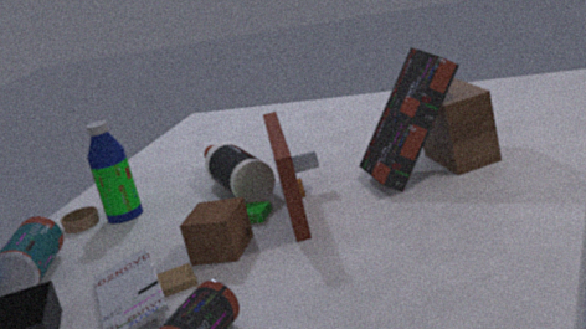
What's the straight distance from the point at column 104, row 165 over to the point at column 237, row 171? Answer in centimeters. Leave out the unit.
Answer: 21
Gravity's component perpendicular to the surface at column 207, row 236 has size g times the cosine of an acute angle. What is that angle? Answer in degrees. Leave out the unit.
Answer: 90
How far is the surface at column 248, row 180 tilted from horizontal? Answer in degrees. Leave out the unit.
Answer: 90
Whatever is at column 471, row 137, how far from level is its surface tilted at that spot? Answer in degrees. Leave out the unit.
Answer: 90
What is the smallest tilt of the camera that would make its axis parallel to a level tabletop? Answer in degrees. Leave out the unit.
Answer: 20
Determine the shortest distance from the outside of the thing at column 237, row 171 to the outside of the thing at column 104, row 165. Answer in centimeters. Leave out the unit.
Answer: 11
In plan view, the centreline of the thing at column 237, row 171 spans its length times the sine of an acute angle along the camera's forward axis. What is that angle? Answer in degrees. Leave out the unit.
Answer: 66
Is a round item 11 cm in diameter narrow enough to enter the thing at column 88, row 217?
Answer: no
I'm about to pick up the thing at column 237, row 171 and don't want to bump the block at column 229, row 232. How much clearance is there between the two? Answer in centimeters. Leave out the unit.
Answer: 9
